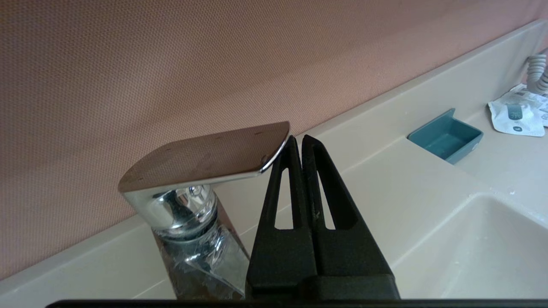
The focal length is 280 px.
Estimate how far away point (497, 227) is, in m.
0.30
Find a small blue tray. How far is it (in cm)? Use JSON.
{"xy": [445, 136], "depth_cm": 44.7}
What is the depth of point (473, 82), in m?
0.43
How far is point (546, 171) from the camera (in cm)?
38.3
